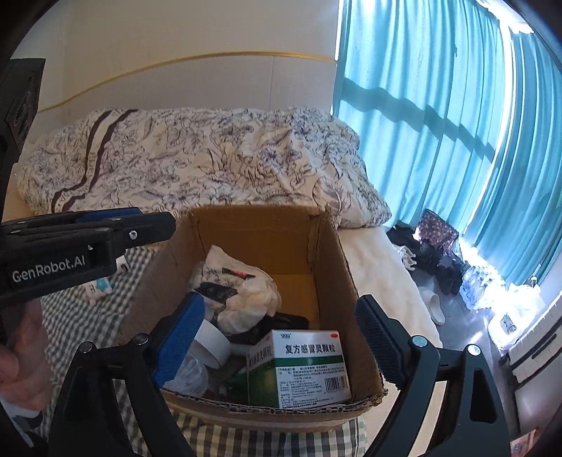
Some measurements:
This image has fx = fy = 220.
Estimate the distance between the camera and the spot at (368, 122). Roughly is fine. Say it as you would aloud. One hundred eleven centimetres
Work out how far the medicine carton at pixel (305, 366) is from the spot at (387, 140). Roughly is fine. Say it as you would aloud. One hundred thirty-eight centimetres
Distance of the crumpled plastic bag at pixel (246, 281) from camera < 70 centimetres? Yes
how far apart the tape roll at pixel (211, 343) and the cardboard box at pixel (267, 243)
Roughly is fine. Say it as you would aloud. Nineteen centimetres
What distance is the tape roll at pixel (211, 343) from the camera at? Roughly is fine. Say it as you would aloud. Twenty-two centimetres
